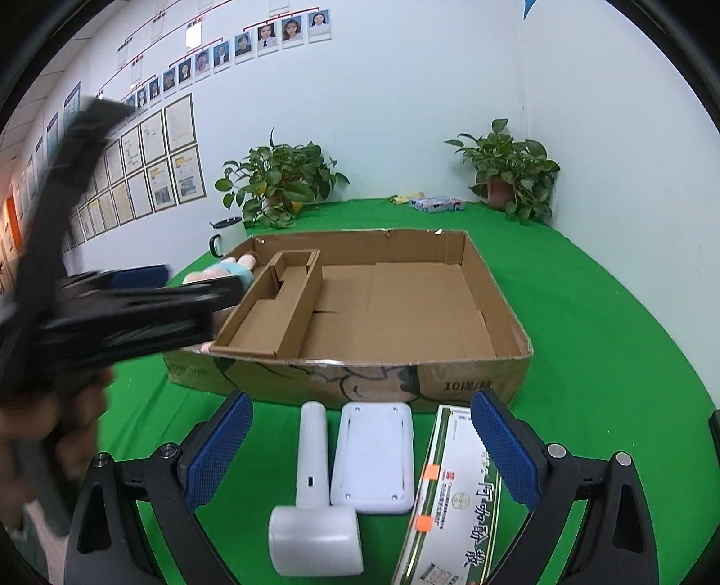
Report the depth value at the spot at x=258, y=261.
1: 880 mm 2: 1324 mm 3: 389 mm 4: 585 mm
4
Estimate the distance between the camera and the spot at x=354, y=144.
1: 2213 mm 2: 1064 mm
2
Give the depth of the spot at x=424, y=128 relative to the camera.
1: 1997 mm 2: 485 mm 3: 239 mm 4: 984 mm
4
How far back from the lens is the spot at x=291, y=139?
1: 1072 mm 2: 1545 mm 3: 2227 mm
1
